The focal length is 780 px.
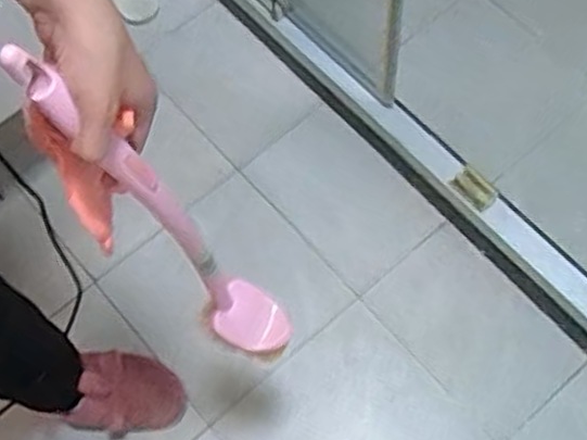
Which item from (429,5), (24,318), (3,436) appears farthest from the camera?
(429,5)

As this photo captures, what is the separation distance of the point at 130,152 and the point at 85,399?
723 millimetres

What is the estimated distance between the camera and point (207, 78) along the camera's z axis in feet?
4.63

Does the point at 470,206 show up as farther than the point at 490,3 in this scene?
No

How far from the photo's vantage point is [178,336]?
1.24 m

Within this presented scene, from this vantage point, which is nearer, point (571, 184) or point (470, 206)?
point (470, 206)

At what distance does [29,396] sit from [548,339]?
76.1 centimetres

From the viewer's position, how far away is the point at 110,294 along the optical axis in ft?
4.08

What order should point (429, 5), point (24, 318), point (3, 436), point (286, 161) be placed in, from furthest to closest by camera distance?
1. point (429, 5)
2. point (286, 161)
3. point (3, 436)
4. point (24, 318)

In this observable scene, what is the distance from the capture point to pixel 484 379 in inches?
47.04

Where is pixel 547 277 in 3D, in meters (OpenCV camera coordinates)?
(0.378, 0.086, 1.168)

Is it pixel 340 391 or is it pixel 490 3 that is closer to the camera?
pixel 340 391

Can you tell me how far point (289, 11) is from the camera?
1374 mm

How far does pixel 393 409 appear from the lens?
1.18 metres

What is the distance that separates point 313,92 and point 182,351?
49.0 centimetres

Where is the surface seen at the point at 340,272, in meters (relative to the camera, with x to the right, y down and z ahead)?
(0.075, 0.083, 1.252)

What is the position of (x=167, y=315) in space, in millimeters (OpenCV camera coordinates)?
(-200, 152, 1239)

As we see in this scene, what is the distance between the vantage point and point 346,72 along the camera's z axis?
132.2 centimetres

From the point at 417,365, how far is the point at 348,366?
10.6 cm

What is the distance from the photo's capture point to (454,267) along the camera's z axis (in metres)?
1.24

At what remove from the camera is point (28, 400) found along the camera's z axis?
104.0 centimetres

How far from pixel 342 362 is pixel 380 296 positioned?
121 millimetres

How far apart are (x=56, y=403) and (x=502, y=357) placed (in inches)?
26.21
